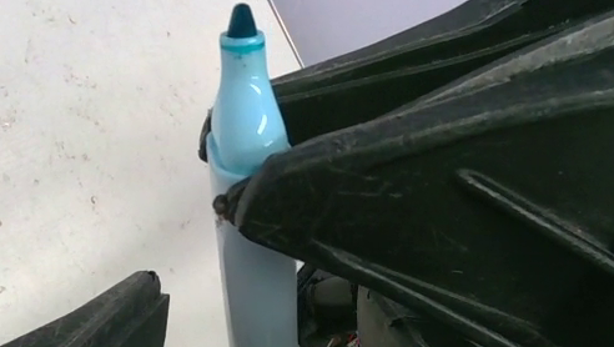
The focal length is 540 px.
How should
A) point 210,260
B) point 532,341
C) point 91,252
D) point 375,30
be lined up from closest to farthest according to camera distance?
point 532,341 < point 91,252 < point 210,260 < point 375,30

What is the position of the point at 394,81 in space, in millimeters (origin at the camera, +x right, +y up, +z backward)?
(18, 19, -115)

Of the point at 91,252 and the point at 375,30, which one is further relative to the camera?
the point at 375,30

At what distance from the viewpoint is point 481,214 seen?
96mm

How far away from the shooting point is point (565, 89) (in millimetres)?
89

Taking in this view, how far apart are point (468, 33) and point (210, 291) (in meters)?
0.399

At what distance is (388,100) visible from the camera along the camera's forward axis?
11.7 centimetres

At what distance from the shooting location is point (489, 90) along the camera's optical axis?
0.091 meters

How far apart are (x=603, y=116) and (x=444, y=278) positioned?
0.125 feet

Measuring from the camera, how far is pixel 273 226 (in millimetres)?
85

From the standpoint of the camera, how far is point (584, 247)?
99 mm

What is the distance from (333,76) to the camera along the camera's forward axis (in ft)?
0.364

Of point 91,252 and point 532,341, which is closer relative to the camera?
point 532,341

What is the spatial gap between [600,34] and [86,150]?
1.286ft

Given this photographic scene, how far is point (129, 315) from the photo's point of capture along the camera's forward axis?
0.109 meters

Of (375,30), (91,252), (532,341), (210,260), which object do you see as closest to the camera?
(532,341)

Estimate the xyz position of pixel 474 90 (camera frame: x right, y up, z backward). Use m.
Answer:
(0.027, 0.013, -0.092)

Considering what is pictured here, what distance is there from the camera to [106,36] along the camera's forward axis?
474mm

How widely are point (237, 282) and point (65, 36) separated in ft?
1.332

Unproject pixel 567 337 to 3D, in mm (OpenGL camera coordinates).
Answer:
(53, -33, -110)

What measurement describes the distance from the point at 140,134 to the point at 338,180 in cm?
41.3

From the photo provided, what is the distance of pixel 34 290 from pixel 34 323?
0.023 metres

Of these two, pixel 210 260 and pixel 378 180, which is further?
pixel 210 260
